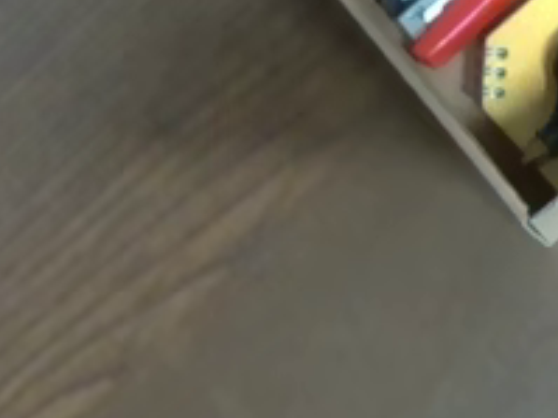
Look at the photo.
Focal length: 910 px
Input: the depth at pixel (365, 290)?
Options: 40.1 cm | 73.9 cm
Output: 40.1 cm
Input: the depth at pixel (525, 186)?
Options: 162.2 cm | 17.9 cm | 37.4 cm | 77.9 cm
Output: 37.4 cm
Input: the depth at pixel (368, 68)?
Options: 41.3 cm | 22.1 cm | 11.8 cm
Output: 41.3 cm
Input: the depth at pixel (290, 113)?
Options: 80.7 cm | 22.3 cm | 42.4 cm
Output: 42.4 cm
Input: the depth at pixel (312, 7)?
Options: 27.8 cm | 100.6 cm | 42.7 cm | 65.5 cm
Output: 42.7 cm
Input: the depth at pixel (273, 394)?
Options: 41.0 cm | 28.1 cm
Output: 41.0 cm
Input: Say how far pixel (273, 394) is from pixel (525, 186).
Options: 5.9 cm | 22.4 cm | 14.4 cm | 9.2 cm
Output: 14.4 cm
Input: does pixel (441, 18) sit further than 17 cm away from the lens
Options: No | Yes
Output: Yes
